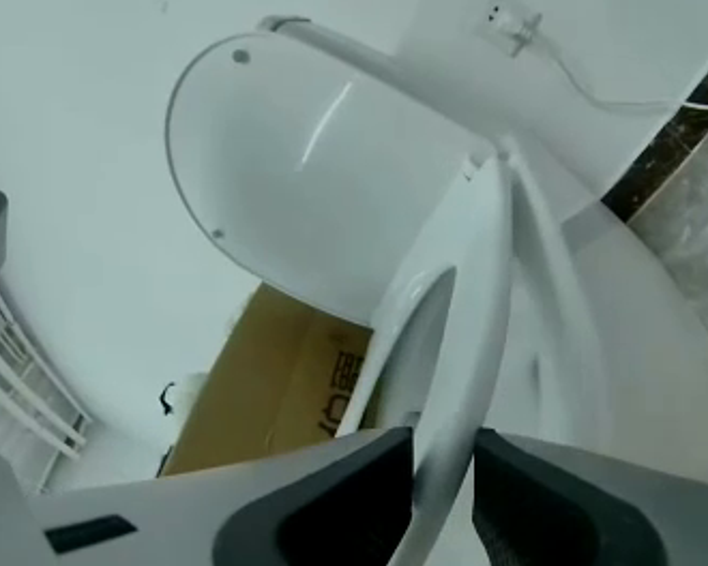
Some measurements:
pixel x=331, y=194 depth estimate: 411mm
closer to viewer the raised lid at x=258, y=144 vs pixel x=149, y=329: The raised lid at x=258, y=144
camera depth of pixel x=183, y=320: 1227mm
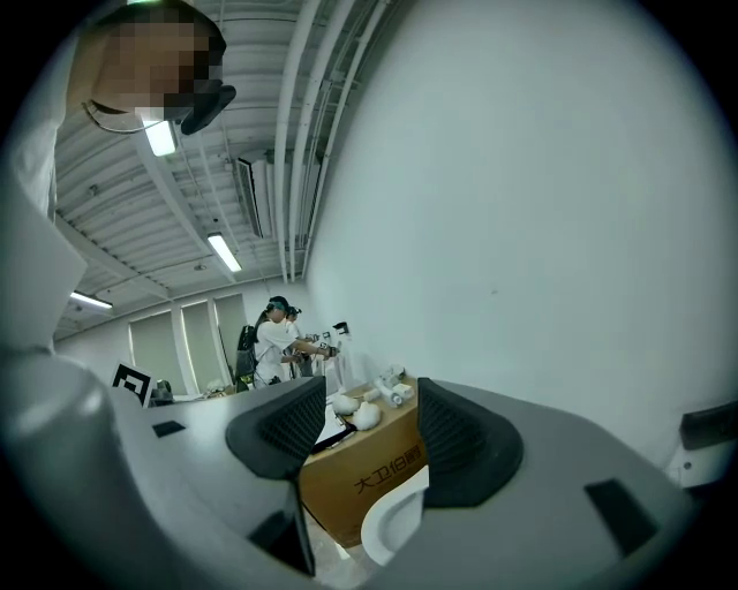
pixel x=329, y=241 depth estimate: 1991mm
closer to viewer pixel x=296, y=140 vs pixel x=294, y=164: Pixel x=296, y=140
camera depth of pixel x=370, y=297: 1350mm
